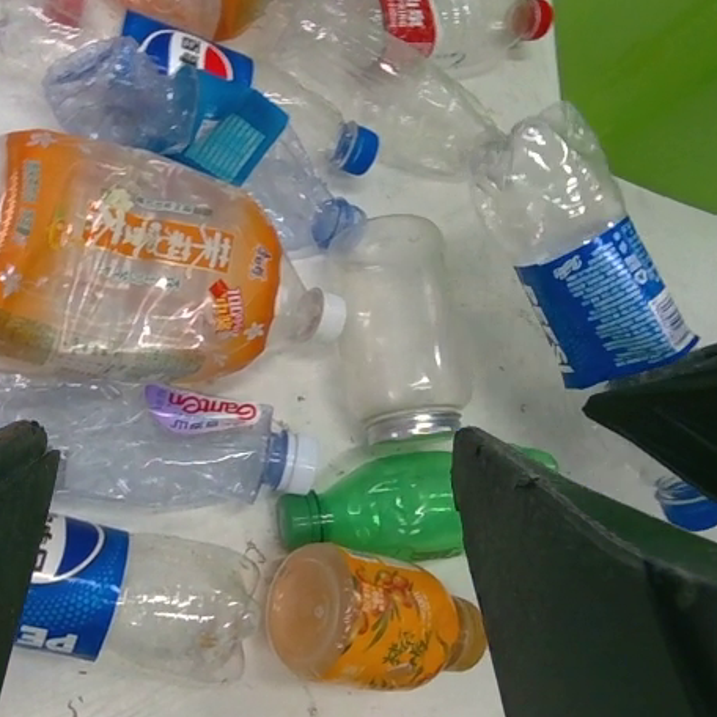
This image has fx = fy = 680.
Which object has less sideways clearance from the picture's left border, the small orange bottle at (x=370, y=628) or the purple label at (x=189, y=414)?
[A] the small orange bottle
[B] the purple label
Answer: [B]
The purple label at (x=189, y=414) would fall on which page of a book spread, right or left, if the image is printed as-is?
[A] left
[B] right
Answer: [A]
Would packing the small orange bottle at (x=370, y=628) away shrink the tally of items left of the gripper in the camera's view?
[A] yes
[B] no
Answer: [B]
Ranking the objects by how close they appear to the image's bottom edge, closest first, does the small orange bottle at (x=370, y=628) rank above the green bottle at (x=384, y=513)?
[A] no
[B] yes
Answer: [B]
